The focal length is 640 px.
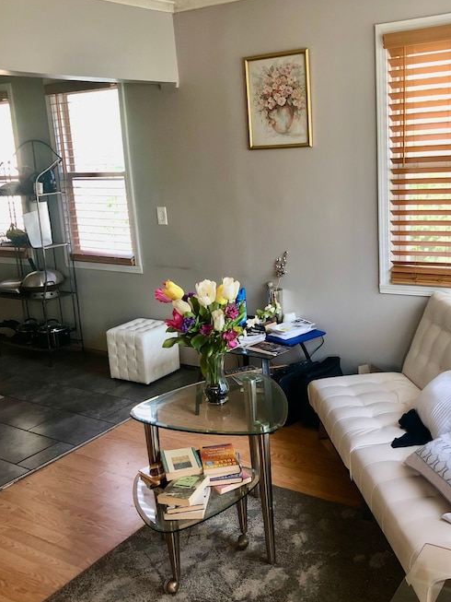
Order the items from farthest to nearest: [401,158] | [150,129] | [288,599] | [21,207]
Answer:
1. [21,207]
2. [150,129]
3. [401,158]
4. [288,599]

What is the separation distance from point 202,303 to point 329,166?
1.63 meters

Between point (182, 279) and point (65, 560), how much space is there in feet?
7.59

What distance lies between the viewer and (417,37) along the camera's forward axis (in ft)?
10.9

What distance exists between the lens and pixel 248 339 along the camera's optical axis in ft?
12.3

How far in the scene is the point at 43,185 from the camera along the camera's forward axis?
16.3ft

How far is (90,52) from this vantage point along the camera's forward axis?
3.65 m

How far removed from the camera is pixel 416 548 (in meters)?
1.99

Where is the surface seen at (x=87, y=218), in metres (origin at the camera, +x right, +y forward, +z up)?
(-1.08, 5.09, 0.65)

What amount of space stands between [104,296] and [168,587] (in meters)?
3.02

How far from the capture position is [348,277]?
3863 mm

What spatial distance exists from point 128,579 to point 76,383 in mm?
2323

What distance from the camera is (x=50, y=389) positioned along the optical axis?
459cm

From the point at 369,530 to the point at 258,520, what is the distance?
493 millimetres

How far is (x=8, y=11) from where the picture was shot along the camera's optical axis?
3201mm

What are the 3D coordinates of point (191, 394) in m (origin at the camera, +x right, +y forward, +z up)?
(-0.15, 2.96, -0.43)

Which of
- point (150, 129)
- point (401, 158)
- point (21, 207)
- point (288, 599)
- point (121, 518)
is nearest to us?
point (288, 599)

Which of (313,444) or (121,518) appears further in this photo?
(313,444)

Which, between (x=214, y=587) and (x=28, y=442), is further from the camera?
(x=28, y=442)

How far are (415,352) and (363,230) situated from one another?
2.57ft

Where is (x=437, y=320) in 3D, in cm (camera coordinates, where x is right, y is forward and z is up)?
(111, 332, -10)

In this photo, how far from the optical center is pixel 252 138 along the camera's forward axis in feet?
13.2

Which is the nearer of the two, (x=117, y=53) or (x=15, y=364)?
(x=117, y=53)
